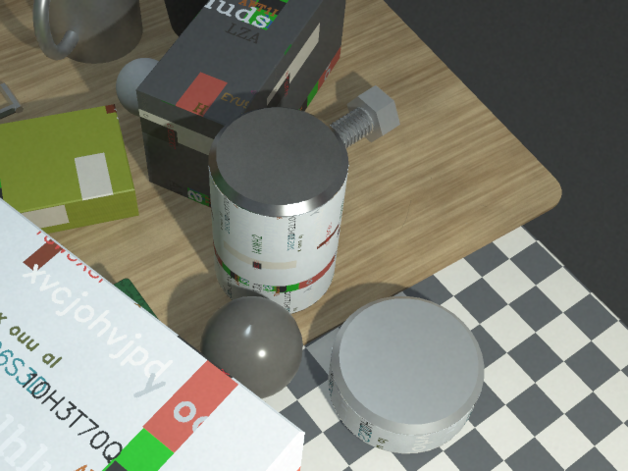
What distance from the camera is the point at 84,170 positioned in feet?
1.91

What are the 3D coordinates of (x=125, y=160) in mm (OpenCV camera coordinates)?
(-118, -47, 589)

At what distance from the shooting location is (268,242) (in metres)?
0.50

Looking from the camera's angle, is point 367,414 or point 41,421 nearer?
point 41,421

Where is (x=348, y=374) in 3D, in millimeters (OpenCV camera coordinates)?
(19, 75, 510)

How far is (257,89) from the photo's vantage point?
1.797 ft

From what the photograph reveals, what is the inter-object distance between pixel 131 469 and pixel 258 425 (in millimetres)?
29

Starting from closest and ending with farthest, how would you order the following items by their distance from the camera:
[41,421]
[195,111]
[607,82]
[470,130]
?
[41,421] → [195,111] → [470,130] → [607,82]

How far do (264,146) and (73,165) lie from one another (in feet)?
0.50

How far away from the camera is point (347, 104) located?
2.108 ft

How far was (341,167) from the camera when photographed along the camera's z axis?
1.613 ft

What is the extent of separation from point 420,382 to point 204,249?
165mm

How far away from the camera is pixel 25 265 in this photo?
232 mm

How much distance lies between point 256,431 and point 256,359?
0.927ft

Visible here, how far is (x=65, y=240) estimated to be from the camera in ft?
1.92

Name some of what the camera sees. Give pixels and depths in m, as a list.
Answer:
- box [232,79]: 0.551 m

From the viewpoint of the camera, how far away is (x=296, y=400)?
1.762 feet
